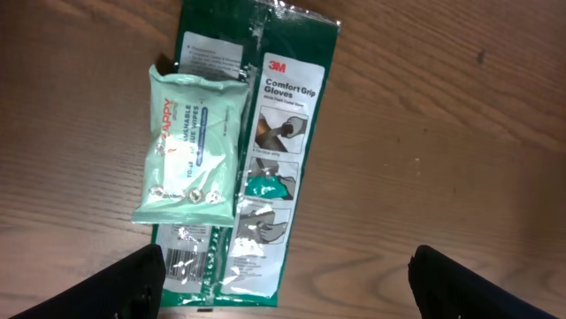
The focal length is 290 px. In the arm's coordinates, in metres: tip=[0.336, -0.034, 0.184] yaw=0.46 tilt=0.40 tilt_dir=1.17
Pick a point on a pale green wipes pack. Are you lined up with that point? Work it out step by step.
Pale green wipes pack: at (197, 105)
Going straight down, the gripper lands at: (227, 163)
Gap right in the image ~ -0.023 m
Gap up in the image ~ 0.049 m
Image right, in the arm's axes = (cos(yaw), sin(yaw)) = (cos(0.46), sin(0.46)) = (0.896, 0.444)
Image up, in the arm's axes = (-sin(yaw), cos(yaw)) = (-0.444, 0.896)
Move = gap right * image right + gap up * image up = -0.023 * (0.896, 0.444) + 0.049 * (-0.444, 0.896) = (-0.042, 0.034) m
Target = tip + move = (0.336, -0.034) + (-0.042, 0.034) = (0.294, 0.000) m
Length of the move = sqrt((-0.042)**2 + 0.034**2) = 0.054 m
Lined up (within 0.02 m)? 0.054 >= 0.02, so no
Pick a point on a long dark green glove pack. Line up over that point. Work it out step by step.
Long dark green glove pack: at (258, 42)
Going straight down, the gripper lands at: (227, 163)
Gap right in the image ~ 0.031 m
Gap up in the image ~ 0.103 m
Image right, in the arm's axes = (cos(yaw), sin(yaw)) = (cos(0.46), sin(0.46)) = (0.896, 0.444)
Image up, in the arm's axes = (-sin(yaw), cos(yaw)) = (-0.444, 0.896)
Move = gap right * image right + gap up * image up = 0.031 * (0.896, 0.444) + 0.103 * (-0.444, 0.896) = (-0.018, 0.106) m
Target = tip + move = (0.336, -0.034) + (-0.018, 0.106) = (0.318, 0.072) m
Length of the move = sqrt((-0.018)**2 + 0.106**2) = 0.108 m
Lined up to begin with (within 0.02 m)? 0.108 >= 0.02, so no
